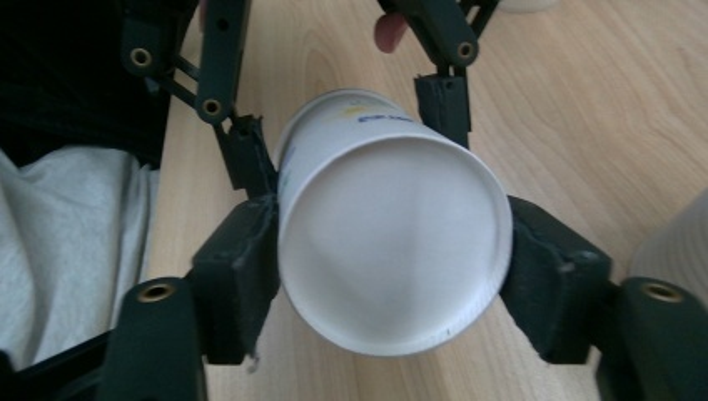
pixel (x=637, y=24) camera distance: 24cm.
sensor-to-pixel (x=643, y=42) distance: 23cm.
nearer to lens (pixel (x=543, y=370) / pixel (x=97, y=306)): Pixel (x=543, y=370).
range pixel (x=299, y=261) to pixel (x=543, y=370): 13cm.
larger camera distance pixel (x=294, y=363) or pixel (x=394, y=236): Pixel (x=294, y=363).
pixel (x=299, y=261) z distance from camera: 8cm.
estimated 3D distance, pixel (x=294, y=363) to pixel (x=637, y=24): 30cm.
